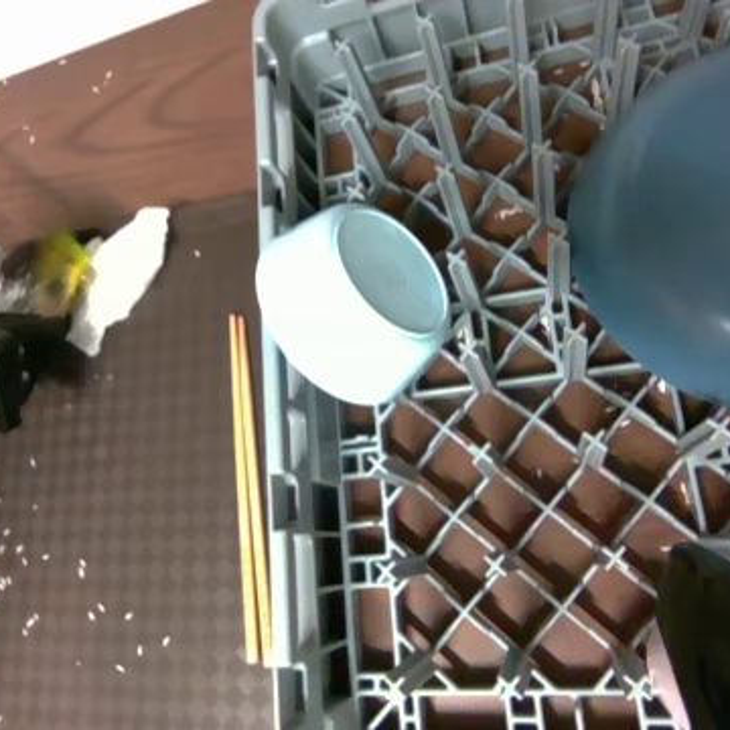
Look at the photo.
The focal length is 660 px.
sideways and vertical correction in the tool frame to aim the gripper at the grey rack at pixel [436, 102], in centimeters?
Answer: right 6.5 cm; up 4.9 cm
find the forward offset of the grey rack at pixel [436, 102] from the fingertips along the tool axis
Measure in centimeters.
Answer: 34.8 cm
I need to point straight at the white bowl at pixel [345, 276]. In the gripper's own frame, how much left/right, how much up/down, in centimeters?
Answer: right 0.9 cm; down 2.9 cm
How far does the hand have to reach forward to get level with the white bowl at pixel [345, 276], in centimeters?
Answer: 25.1 cm
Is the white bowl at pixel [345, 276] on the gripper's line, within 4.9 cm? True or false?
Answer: true
